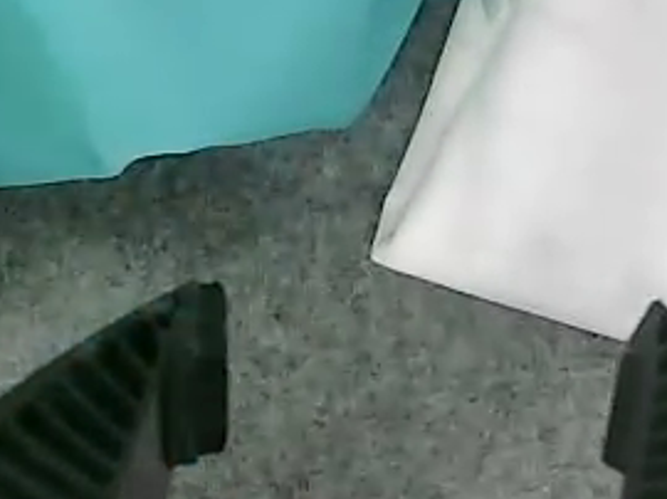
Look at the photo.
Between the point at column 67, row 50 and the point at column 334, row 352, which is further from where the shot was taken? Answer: The point at column 334, row 352 is deeper.
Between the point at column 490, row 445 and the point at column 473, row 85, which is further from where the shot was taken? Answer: The point at column 490, row 445 is deeper.
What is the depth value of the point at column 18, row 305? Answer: About 270 mm.
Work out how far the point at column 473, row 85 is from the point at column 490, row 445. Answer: My estimate is 97 mm.
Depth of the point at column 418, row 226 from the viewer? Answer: It's roughly 262 mm from the lens.
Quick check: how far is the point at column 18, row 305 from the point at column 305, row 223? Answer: Estimated: 72 mm.
